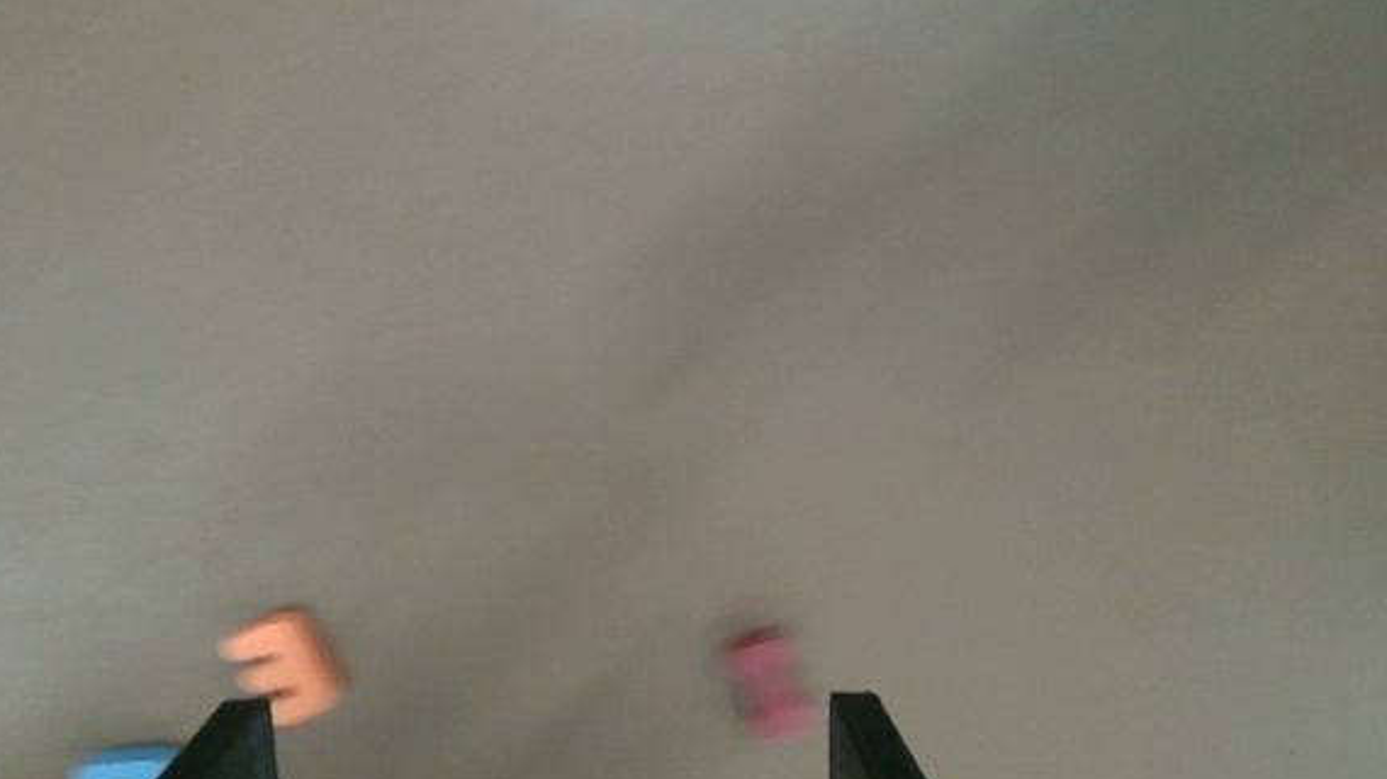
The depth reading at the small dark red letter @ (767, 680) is 28.1 centimeters.
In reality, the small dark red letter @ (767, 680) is 2.2 centimeters wide.
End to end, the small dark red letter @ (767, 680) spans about 3.3 centimeters.
